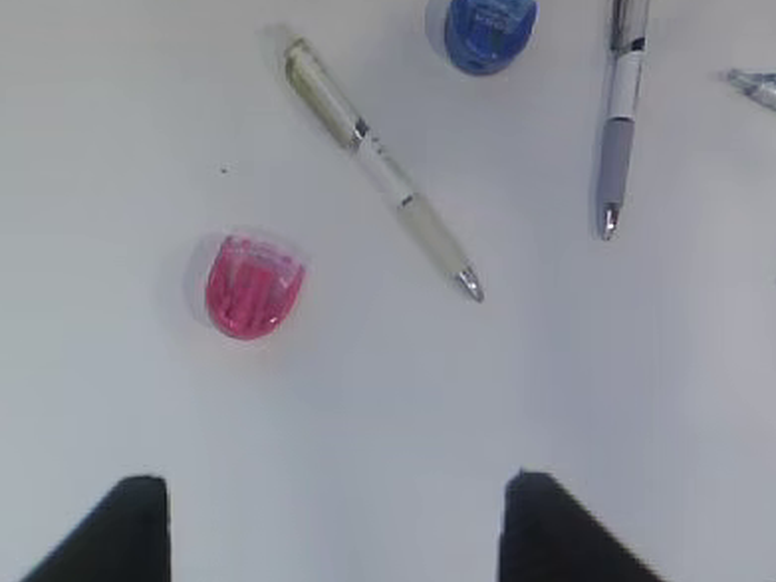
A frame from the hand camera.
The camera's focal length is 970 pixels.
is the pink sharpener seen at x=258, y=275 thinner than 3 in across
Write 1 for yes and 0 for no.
1
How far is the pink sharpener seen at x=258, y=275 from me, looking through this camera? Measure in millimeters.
403 mm.
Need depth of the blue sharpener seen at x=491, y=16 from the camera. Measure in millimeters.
429 mm.
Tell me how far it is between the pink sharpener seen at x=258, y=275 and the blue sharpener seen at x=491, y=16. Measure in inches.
6.0 in.
